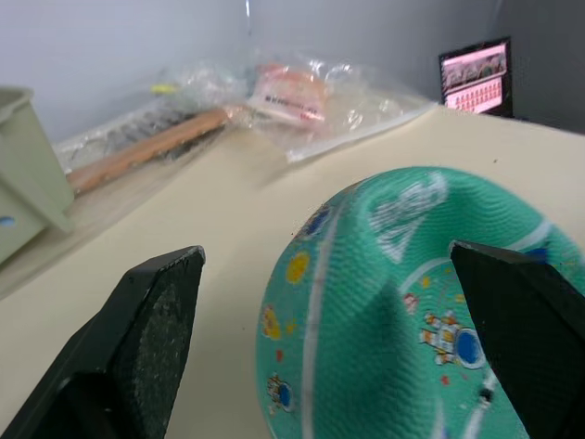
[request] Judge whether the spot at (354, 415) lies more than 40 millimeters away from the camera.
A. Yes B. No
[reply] A
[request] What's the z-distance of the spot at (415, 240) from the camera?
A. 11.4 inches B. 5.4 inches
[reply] B
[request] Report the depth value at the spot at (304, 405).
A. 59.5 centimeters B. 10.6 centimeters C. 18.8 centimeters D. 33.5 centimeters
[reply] B
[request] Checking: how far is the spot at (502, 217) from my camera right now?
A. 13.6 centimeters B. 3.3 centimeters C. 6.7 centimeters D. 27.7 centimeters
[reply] A
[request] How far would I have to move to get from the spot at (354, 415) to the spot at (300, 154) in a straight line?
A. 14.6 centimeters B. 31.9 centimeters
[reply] B
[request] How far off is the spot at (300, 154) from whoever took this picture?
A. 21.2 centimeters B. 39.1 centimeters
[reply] B
